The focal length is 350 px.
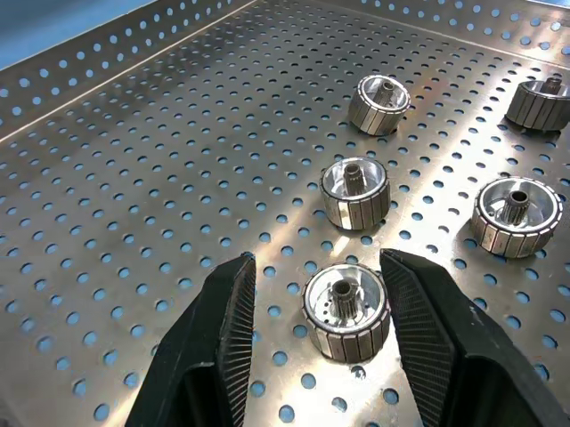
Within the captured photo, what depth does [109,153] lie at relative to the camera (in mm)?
246

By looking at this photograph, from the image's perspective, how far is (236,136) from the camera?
25.0 centimetres

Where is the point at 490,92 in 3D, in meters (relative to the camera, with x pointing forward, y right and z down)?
(0.268, 0.161, -0.099)

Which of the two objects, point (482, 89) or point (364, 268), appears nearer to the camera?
point (364, 268)

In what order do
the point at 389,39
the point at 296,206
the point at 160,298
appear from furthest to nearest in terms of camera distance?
the point at 389,39 → the point at 296,206 → the point at 160,298

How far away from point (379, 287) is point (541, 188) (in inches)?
4.06

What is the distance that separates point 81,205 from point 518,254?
25.0cm

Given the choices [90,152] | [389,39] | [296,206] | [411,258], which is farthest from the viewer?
[389,39]

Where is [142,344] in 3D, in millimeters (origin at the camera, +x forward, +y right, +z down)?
(164, -66, 59)

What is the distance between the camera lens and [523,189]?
17.9 centimetres

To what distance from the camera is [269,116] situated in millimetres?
262

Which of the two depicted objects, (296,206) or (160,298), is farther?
(296,206)

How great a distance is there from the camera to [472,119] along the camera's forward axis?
0.250 m

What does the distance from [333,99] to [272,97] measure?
0.048 meters

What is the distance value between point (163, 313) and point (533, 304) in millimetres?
179

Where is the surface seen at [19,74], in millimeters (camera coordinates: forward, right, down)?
(249, -190, -105)

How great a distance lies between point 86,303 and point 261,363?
95 mm

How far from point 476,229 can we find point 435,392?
0.447ft

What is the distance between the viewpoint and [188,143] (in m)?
0.251

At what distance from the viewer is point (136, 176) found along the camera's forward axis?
23.1 centimetres

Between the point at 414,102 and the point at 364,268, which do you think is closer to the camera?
the point at 364,268

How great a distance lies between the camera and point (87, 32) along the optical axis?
27.0 cm

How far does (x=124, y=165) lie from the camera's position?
0.238 metres
